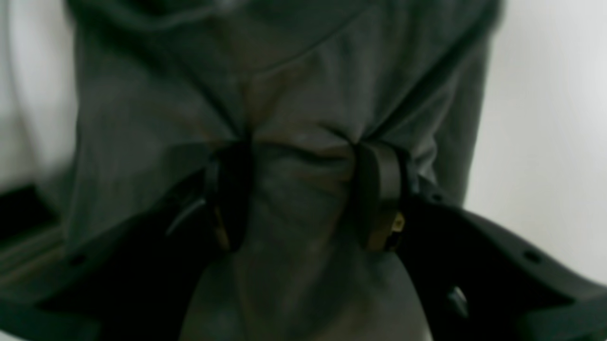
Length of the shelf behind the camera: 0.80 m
**Camera-to-T-shirt at <303, 90> range? Use mm. Number only.**
106

**Tell me the distance from the camera to the point at <386, 122>. Use mm. Number only.**
109

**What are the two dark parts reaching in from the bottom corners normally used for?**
They are normally used for gripping and holding things.

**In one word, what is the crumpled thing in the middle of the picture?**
Fabric

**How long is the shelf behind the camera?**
The shelf behind the camera is 0.80 m long.

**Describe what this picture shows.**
A blurry close-up shows a crumpled dark grey-green piece of fabric between two black gripper fingers, with a pale surface on the right.

**For this image, determine the depth of the point at <585, 21>. Use mm. Number only.**
103

